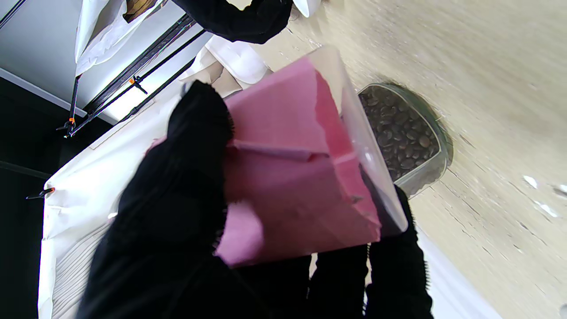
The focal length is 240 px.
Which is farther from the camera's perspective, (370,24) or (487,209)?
(487,209)

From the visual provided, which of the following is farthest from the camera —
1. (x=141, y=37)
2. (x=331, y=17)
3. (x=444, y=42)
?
(x=141, y=37)

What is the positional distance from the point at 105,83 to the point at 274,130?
340.9cm

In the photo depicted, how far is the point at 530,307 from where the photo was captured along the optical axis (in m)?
0.280

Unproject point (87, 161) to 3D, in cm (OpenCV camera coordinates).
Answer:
(-88.3, -1.3, 113.4)

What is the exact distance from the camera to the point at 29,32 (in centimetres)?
220.6

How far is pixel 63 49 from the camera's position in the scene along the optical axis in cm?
241.7

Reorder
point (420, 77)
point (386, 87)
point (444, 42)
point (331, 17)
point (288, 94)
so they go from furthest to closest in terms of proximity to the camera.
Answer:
point (331, 17)
point (386, 87)
point (420, 77)
point (444, 42)
point (288, 94)

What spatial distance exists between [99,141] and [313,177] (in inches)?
54.67

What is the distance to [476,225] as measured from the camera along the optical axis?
268 mm

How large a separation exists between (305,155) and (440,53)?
0.146 meters

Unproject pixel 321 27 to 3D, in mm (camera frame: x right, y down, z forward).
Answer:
(55, -161, 284)

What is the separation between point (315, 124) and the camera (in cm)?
7.9

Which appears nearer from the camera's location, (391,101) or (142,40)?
(391,101)

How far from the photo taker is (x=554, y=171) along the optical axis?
139 mm

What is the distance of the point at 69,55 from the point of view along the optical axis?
2471 millimetres

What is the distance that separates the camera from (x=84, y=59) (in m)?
2.184

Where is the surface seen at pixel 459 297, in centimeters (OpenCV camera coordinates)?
(34.4, 24.7, 44.4)

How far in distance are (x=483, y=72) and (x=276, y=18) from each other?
19.7 centimetres

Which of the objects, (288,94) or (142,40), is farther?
(142,40)

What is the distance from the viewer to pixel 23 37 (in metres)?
2.227

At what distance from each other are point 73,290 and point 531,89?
1.103 m

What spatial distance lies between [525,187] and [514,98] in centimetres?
7.7
